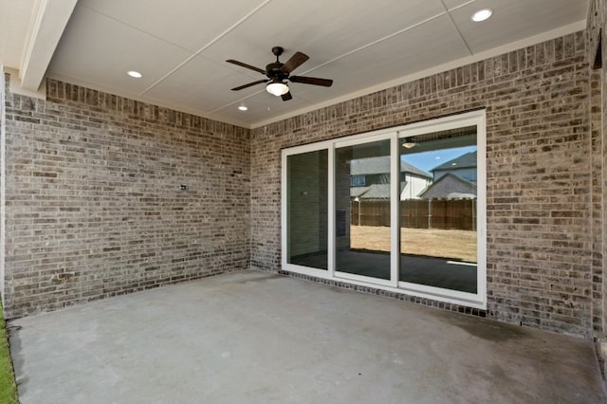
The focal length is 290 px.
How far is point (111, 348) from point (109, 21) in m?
3.38

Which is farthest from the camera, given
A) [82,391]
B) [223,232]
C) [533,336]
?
[223,232]

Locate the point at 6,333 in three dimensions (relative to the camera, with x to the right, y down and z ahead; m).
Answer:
(-3.42, 1.51, 3.31)

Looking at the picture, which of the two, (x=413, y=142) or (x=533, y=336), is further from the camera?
(x=413, y=142)

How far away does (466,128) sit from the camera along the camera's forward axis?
397 cm

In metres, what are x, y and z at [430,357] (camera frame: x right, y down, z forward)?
(1.20, 1.47, 2.72)

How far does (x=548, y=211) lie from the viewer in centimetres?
326

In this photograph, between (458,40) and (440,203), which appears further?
(440,203)

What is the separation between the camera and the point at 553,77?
3.25 m

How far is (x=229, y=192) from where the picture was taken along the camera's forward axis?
6.34 metres

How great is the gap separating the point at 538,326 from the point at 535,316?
11 centimetres

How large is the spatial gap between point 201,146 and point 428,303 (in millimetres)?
4999

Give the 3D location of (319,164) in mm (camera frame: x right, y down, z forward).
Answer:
(312, -747, 5727)

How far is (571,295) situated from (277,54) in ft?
14.2

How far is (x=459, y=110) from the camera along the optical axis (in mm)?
3908

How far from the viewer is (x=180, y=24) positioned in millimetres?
3066

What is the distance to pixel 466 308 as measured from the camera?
381cm

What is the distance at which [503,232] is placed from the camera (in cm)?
354

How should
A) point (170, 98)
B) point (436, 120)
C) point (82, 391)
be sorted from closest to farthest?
point (82, 391) → point (436, 120) → point (170, 98)

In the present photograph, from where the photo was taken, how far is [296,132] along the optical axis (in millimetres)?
5914

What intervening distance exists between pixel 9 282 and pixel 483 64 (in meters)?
6.85

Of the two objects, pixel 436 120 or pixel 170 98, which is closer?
pixel 436 120

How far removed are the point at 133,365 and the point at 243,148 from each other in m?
4.88
